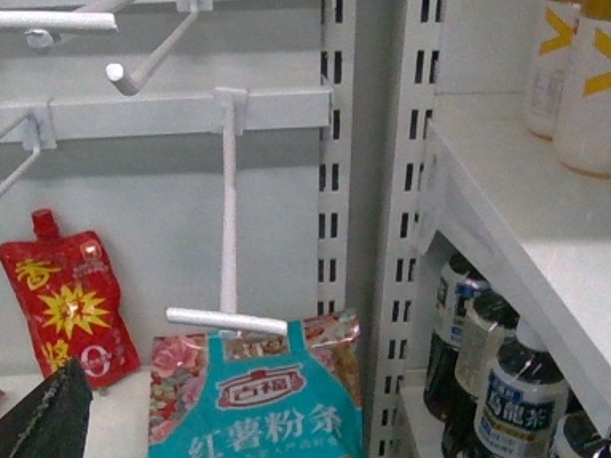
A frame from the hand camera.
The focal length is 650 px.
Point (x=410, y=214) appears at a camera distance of 59 centimetres.
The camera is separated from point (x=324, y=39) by 51 centimetres.
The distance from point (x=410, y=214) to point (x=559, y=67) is 18 centimetres.
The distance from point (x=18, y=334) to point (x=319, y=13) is 39 centimetres.
